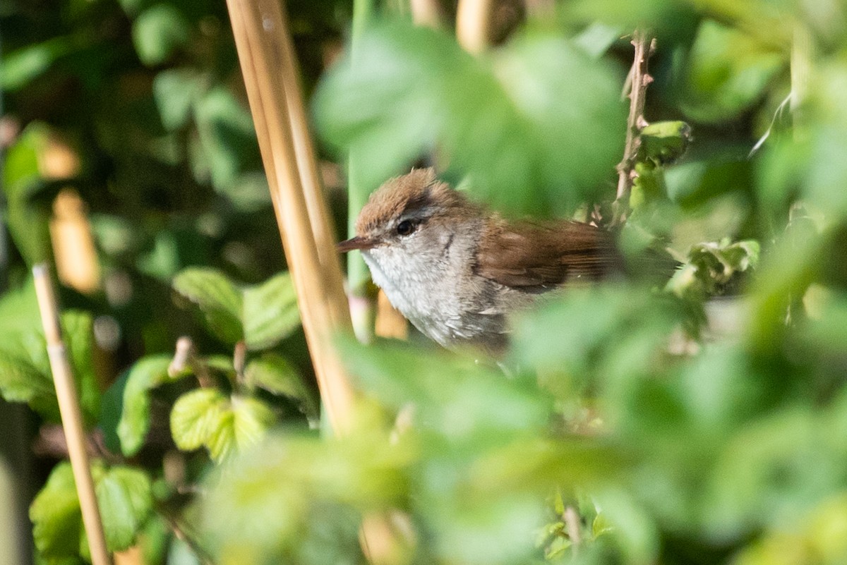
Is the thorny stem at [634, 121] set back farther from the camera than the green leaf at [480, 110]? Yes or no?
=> yes
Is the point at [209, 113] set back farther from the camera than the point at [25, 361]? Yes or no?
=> yes
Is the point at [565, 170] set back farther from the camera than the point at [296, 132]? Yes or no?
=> no
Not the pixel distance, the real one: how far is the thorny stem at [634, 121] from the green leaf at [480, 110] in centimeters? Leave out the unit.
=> 10.5
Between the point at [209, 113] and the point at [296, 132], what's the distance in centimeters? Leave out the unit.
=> 18.5
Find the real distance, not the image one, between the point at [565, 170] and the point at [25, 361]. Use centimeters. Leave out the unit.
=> 20.5
